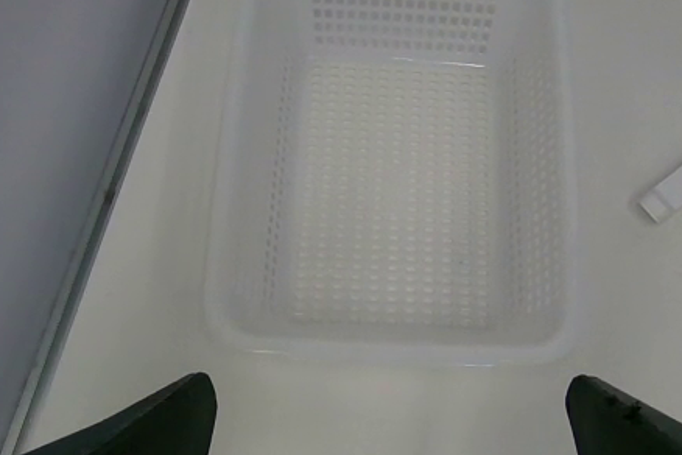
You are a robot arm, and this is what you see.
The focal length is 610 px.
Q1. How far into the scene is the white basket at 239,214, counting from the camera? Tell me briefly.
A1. About 0.452 m from the camera.

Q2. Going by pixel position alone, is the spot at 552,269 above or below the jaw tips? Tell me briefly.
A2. In the image, the spot at 552,269 is above the jaw tips.

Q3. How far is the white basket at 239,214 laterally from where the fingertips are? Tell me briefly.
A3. About 0.123 m to the left, I think.

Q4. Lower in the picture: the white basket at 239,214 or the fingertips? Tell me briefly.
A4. The fingertips are lower in the picture.

